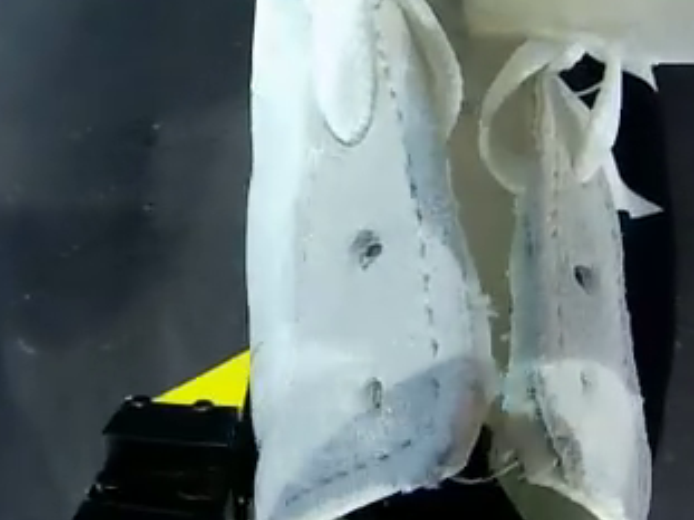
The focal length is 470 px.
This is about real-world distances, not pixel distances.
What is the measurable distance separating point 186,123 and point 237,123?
2.0cm

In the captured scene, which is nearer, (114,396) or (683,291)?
(683,291)

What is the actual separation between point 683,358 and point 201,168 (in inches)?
7.61

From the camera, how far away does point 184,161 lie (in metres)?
0.159

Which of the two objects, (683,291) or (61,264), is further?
(61,264)

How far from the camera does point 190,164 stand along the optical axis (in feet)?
0.520

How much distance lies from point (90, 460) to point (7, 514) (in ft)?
0.329

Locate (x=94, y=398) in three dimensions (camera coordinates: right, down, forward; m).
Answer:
(-0.103, 0.063, 0.173)

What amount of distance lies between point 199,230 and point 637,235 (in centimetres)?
15.4

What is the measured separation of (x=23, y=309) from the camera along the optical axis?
0.573ft

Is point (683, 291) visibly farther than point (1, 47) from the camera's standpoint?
No

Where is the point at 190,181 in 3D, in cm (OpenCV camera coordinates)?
(-5.5, -2.7, 15.9)

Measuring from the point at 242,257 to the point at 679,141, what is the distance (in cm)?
16.3

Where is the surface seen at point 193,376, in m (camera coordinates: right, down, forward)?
(-0.055, 0.044, 0.165)

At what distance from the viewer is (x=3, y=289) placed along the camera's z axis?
176 millimetres

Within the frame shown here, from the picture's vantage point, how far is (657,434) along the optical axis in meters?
0.146

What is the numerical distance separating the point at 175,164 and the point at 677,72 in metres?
0.190

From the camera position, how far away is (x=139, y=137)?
6.31 inches

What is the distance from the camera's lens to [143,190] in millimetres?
162

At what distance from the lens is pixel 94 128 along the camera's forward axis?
0.533 ft

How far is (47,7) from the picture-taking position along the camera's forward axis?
161 mm
